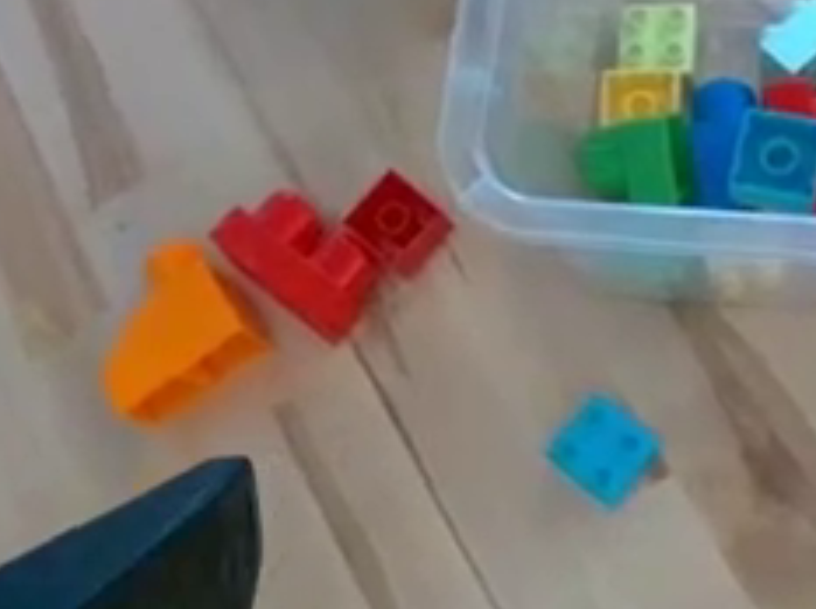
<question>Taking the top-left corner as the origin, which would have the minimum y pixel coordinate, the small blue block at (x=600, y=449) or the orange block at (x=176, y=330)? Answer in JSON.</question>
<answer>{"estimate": "the orange block"}</answer>
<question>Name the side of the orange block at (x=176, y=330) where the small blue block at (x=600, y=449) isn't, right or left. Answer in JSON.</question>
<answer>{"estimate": "left"}</answer>
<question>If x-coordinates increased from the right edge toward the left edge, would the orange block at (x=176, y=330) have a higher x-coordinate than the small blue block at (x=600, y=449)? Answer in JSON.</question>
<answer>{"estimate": "yes"}</answer>
